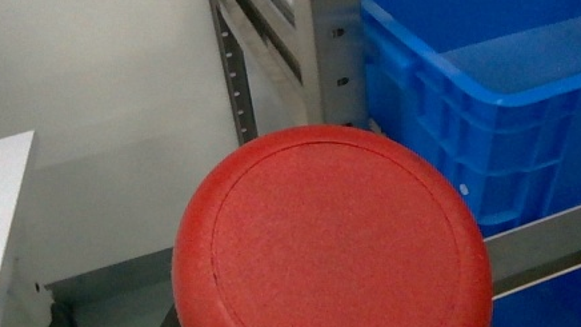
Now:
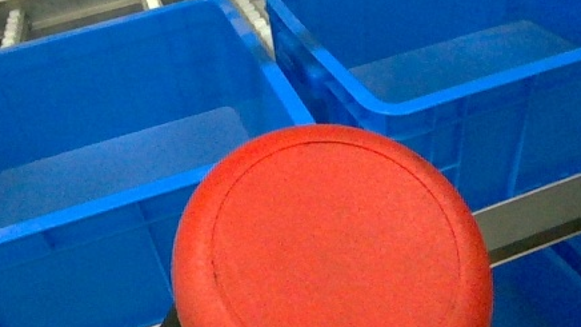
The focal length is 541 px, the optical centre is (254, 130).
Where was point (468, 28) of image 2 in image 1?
[530, 23]
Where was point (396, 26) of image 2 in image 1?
[459, 18]
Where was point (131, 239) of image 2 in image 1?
hidden
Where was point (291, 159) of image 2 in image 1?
moved
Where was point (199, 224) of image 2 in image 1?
moved
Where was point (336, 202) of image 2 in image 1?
moved
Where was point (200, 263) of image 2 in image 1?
moved
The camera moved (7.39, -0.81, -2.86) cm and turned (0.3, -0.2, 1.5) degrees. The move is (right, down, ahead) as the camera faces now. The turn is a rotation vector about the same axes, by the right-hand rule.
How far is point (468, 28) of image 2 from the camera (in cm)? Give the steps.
Same point in image 1: (530, 23)
Lens distortion: small
With the camera's turn undone = (530, 23) rotated by (-0.3, 0.2, -1.5) degrees = (529, 19)
Disparity in x = 529 - 468 = 61 px
Pixels from centre = 529 - 254 = 275 px
Depth = (focal length × move right - pixels from centre × move ahead) / disparity = (541 × 7.39 - 275 × (-2.86)) / 61 = (3997.99 - (-786.5)) / 61 = 4784.49 / 61 = 78.4 cm
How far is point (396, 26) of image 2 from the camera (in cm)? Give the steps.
Same point in image 1: (459, 18)
Lens distortion: small
With the camera's turn undone = (459, 18) rotated by (-0.3, 0.2, -1.5) degrees = (458, 15)
Disparity in x = 458 - 396 = 62 px
Pixels from centre = 458 - 254 = 204 px
Depth = (focal length × move right - pixels from centre × move ahead) / disparity = (541 × 7.39 - 204 × (-2.86)) / 62 = (3997.99 - (-583.44)) / 62 = 4581.43 / 62 = 73.9 cm
